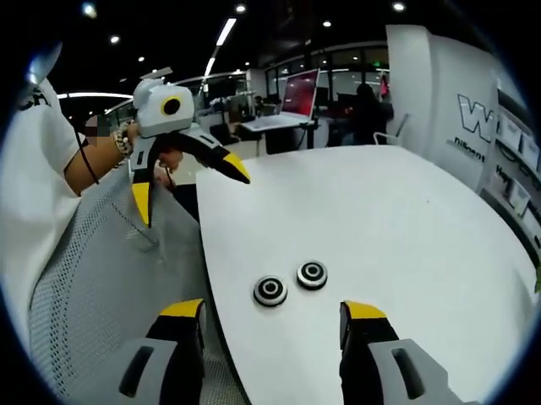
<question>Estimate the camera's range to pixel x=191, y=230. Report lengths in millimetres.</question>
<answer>~325 millimetres</answer>
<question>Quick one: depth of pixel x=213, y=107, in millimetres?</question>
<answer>~2872 millimetres</answer>
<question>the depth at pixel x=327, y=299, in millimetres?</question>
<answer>~213 millimetres</answer>
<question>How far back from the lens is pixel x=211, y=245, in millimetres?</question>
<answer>~297 millimetres</answer>
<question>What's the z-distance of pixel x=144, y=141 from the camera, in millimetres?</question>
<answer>~171 millimetres</answer>
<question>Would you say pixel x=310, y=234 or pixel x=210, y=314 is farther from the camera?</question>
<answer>pixel x=310, y=234</answer>
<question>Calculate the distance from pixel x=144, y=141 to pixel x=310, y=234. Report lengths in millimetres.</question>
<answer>~300 millimetres</answer>
